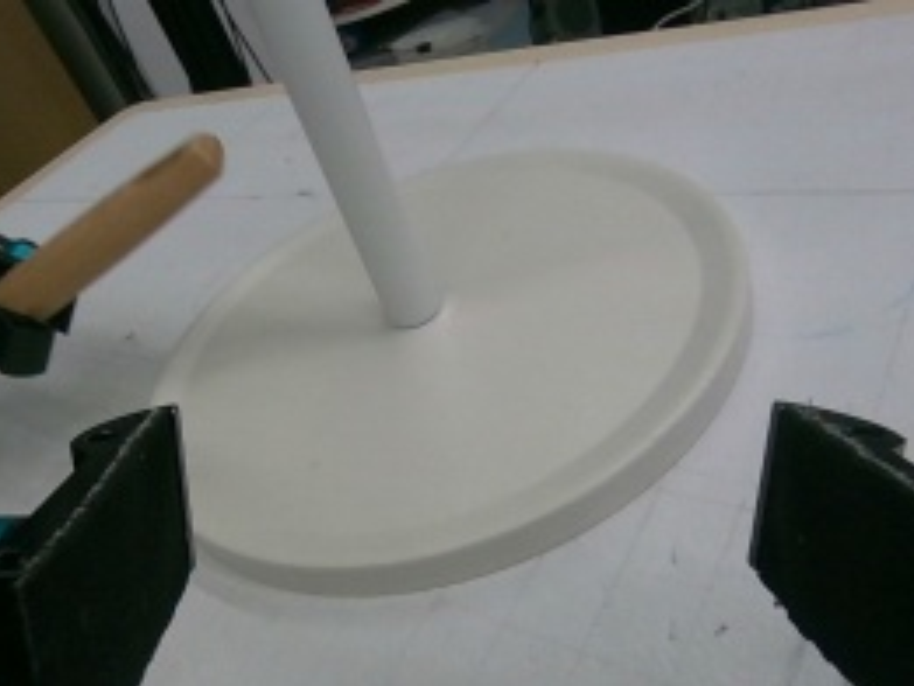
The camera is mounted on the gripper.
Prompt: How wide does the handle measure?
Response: 17 millimeters

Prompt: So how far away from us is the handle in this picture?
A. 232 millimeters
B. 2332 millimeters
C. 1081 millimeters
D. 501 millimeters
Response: A. 232 millimeters

